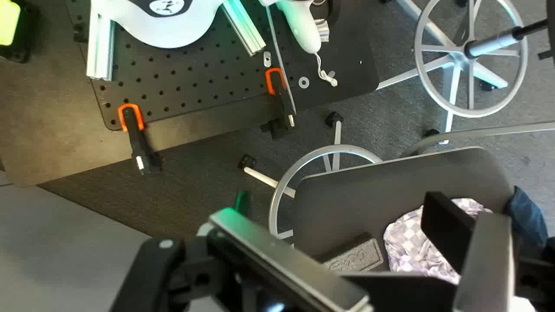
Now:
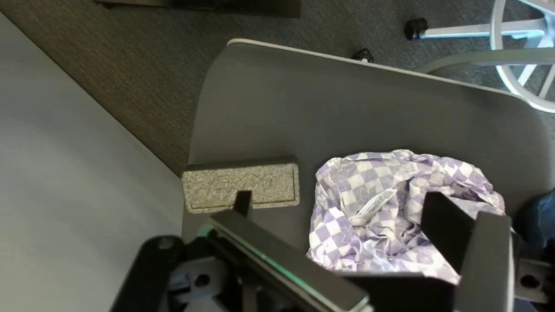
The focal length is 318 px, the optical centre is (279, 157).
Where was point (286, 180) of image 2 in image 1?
[371, 249]
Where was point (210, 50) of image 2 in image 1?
[214, 152]
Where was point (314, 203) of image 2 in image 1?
[388, 256]
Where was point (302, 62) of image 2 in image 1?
[353, 176]
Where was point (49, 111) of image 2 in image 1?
[119, 254]
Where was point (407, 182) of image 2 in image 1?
hidden
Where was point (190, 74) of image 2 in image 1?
[203, 176]
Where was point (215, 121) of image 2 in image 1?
[311, 228]
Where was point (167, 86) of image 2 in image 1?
[187, 193]
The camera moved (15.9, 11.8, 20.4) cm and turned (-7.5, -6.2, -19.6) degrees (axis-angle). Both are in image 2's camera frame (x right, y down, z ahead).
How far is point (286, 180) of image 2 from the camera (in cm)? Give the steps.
Same point in image 1: (371, 249)
Lens distortion: small
Corrected for the turn = (371, 249) rotated by (7.5, 6.2, 19.6) degrees = (375, 239)
Shift in x = 375 − 286 = 89 px
Pixels from centre = 375 − 279 = 96 px
Depth = (focal length × move right − pixels from centre × move ahead) / shift = (318 × 15.9 − 96 × 20.4) / 89 = (5056.2 − 1958.4) / 89 = 3097.8 / 89 = 34.8 cm
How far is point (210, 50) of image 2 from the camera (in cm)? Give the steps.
Same point in image 1: (214, 152)
Lens distortion: small
Corrected for the turn = (214, 152) rotated by (7.5, 6.2, 19.6) degrees = (260, 95)
Shift in x = 260 − 210 = 50 px
Pixels from centre = 260 − 279 = -19 px
Depth = (focal length × move right − pixels from centre × move ahead) / shift = (318 × 15.9 − (-19) × 20.4) / 50 = (5056.2 − (-387.6)) / 50 = 5443.8 / 50 = 108.9 cm
